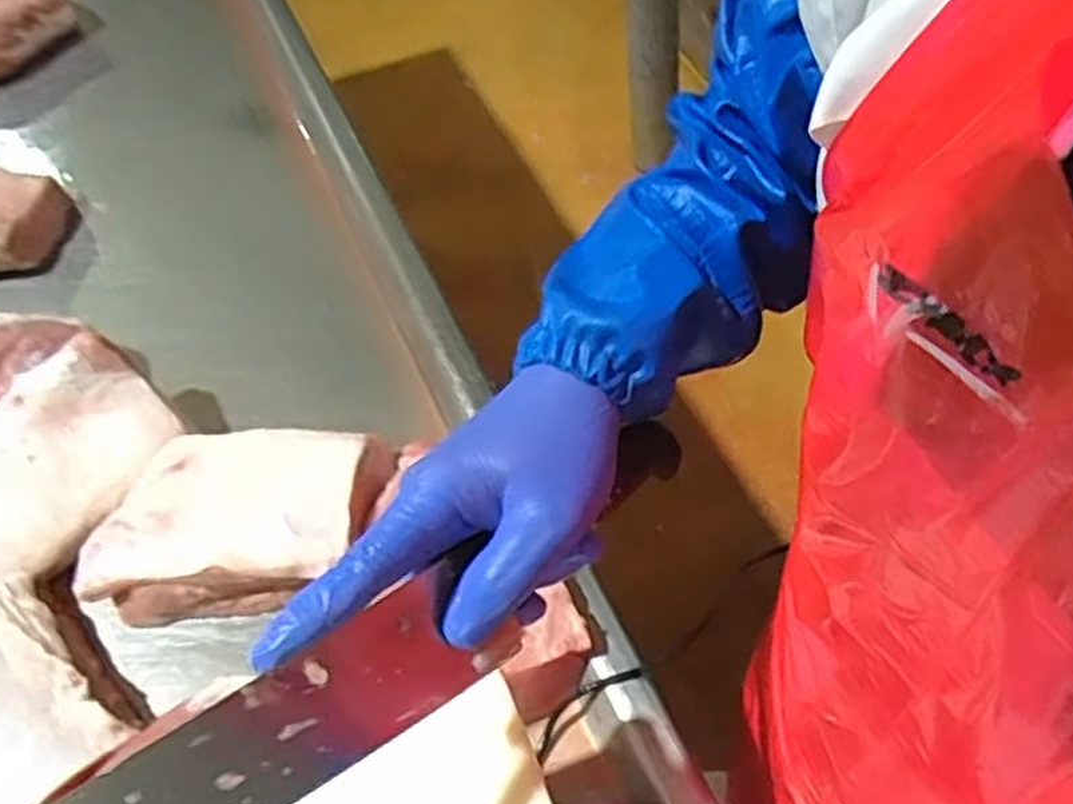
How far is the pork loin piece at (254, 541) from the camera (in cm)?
61.1
